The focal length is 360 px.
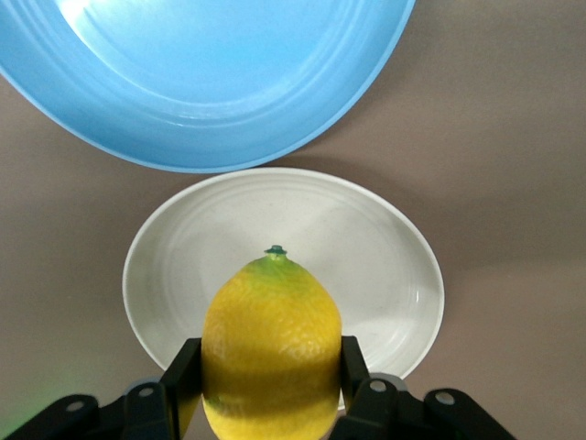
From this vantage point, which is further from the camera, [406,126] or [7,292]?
[7,292]

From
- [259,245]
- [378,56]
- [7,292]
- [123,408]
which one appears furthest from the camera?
[7,292]

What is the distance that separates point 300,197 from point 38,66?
0.439ft

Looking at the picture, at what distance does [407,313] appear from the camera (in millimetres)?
224

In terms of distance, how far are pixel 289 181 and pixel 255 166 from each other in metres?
0.02

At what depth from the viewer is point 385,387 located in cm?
11.2

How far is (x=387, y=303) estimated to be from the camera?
0.728ft

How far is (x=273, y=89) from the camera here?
164mm

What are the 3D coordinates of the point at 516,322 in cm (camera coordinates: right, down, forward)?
(14.9, 6.8, 23.7)

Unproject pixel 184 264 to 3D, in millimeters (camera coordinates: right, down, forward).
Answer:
(-68, 26, 218)

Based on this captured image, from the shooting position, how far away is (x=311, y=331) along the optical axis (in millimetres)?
127

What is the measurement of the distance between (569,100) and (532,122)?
18mm

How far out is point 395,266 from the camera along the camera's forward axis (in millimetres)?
203

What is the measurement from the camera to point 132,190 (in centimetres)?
20.5

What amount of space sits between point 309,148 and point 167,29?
8.6 centimetres

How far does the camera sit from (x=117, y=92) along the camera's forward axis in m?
0.17

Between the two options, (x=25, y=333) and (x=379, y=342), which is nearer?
(x=379, y=342)

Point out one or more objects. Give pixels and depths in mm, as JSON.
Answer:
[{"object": "beige-pink plate", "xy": [366, 238], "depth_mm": 193}, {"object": "yellow lemon", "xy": [272, 343], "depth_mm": 121}]
